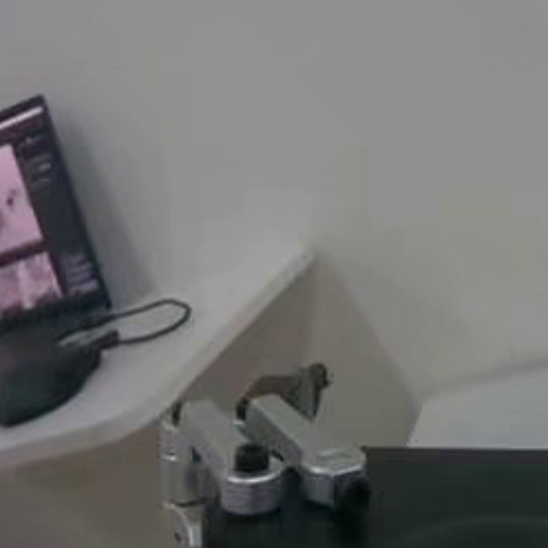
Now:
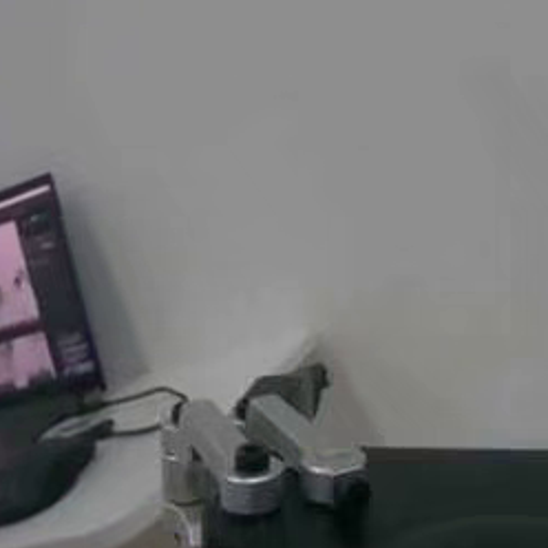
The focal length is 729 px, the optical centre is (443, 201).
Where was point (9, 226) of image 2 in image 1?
[6, 149]
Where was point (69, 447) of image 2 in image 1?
[76, 357]
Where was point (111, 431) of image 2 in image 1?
[116, 341]
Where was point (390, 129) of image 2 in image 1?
[382, 36]
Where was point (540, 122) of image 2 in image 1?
[534, 23]
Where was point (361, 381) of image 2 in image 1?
[360, 292]
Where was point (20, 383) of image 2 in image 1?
[28, 304]
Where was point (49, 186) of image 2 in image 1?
[42, 108]
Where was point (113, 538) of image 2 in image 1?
[121, 428]
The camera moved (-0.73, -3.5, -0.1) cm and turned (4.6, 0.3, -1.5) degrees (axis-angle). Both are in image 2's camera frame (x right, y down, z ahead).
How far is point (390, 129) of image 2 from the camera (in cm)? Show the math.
Match in image 1: (382, 36)
Lens distortion: small
Corrected for the turn = (382, 36) rotated by (-4.6, -0.3, 1.5) degrees = (383, 95)
Parallax in y = 95 − 129 = -34 px
Pixels from centre = 95 − 201 = -106 px
Depth = (focal length × move down − pixels from centre × move ahead) ÷ parallax = (729 × (-3.5) − (-106) × (-0.1)) ÷ (-34) = (-2551.5 − 10.6) ÷ (-34) = -2562.1 ÷ (-34) = 75.4 cm
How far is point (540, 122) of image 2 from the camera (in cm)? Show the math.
Match in image 1: (534, 23)
Lens distortion: small
Corrected for the turn = (534, 23) rotated by (-4.6, -0.3, 1.5) degrees = (532, 86)
Parallax in y = 86 − 122 = -36 px
Pixels from centre = 86 − 201 = -115 px
Depth = (focal length × move down − pixels from centre × move ahead) ÷ parallax = (729 × (-3.5) − (-115) × (-0.1)) ÷ (-36) = (-2551.5 − 11.5) ÷ (-36) = -2563 ÷ (-36) = 71.2 cm
